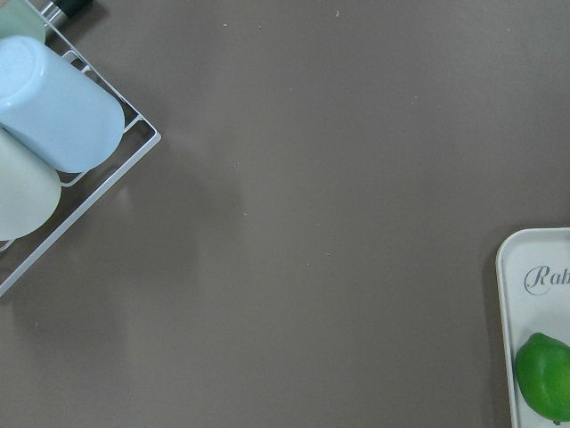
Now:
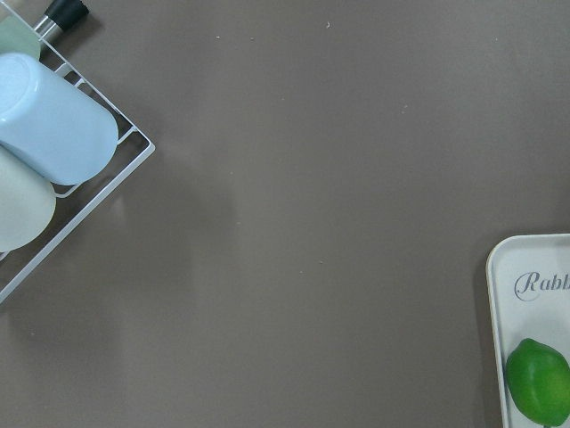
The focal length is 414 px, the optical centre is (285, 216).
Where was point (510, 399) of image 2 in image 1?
[519, 394]
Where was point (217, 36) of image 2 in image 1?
[225, 24]
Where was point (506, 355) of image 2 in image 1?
[515, 349]
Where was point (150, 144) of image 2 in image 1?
[155, 133]
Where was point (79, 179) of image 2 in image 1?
[85, 167]
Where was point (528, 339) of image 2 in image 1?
[538, 333]
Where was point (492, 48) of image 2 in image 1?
[504, 39]
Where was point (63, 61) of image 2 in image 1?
[70, 47]
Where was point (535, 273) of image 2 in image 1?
[546, 267]
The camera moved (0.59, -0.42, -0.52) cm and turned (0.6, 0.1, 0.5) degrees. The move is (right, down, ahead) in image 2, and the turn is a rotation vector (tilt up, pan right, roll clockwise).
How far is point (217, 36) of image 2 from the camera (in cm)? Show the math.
Same point in image 1: (225, 24)
Lens distortion: small
Corrected for the turn = (225, 24) rotated by (-0.6, -0.1, -0.5) degrees = (223, 30)
Parallax in x = 223 - 217 = 6 px, too small to triangulate
Depth by eye ≈ 43.2 cm
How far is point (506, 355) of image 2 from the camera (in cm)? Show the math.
Same point in image 1: (515, 349)
Lens distortion: small
Corrected for the turn = (515, 349) rotated by (-0.6, -0.1, -0.5) degrees = (516, 352)
Parallax in x = 516 - 506 = 10 px
Pixels from centre = 516 - 285 = 231 px
Depth = (focal length × move right - pixels from centre × move ahead) / parallax = (414 × 0.59 - 231 × (-0.52)) / 10 = (244.26 - (-120.12)) / 10 = 364.38 / 10 = 36.4 cm
